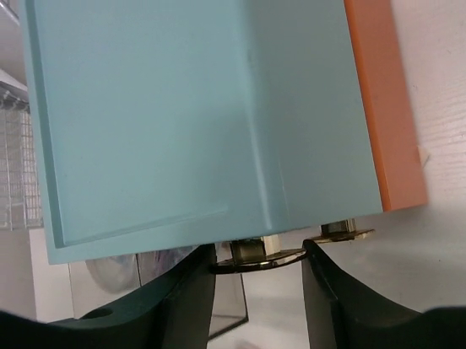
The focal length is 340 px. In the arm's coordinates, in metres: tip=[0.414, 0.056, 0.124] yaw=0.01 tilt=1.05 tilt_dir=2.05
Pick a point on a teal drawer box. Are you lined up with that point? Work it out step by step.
Teal drawer box: at (169, 110)
Where the gripper would land if lowered straight down: (260, 247)
Offset right in the image ≈ 0.005 m (measured in the arm's xy plane; from this camera angle, the point appears left of the landing spot)
Offset up in the image ≈ 0.050 m
Image right, in the arm's axes = (cos(yaw), sin(yaw)) = (cos(0.01), sin(0.01)) = (1.000, 0.010)
Image up, in the arm's axes = (-sin(yaw), cos(yaw)) = (-0.010, 1.000)
Move = offset right × image right + offset up × image up = 0.005 × (1.000, 0.010) + 0.050 × (-0.010, 1.000) = (0.005, 0.050) m
Target = tip + move = (0.414, 0.056) + (0.005, 0.050) = (0.419, 0.106) m
Distance to move = √(0.005² + 0.050²) = 0.050 m
Lined up (within 0.02 m)? 0.050 ≥ 0.02, so no
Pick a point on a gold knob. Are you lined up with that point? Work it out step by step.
Gold knob: at (257, 262)
Where the gripper would land if lowered straight down: (260, 247)
Offset right in the image ≈ 0.018 m
Offset up in the image ≈ -0.002 m
Image right, in the arm's axes = (cos(yaw), sin(yaw)) = (cos(0.01), sin(0.01)) = (1.000, 0.010)
Image up, in the arm's axes = (-sin(yaw), cos(yaw)) = (-0.010, 1.000)
Move = offset right × image right + offset up × image up = 0.018 × (1.000, 0.010) + (-0.002) × (-0.010, 1.000) = (0.018, -0.002) m
Target = tip + move = (0.414, 0.056) + (0.018, -0.002) = (0.432, 0.054) m
Distance to move = √(0.018² + (-0.002)²) = 0.018 m
Lined up (within 0.02 m)? 0.018 < 0.02, so yes
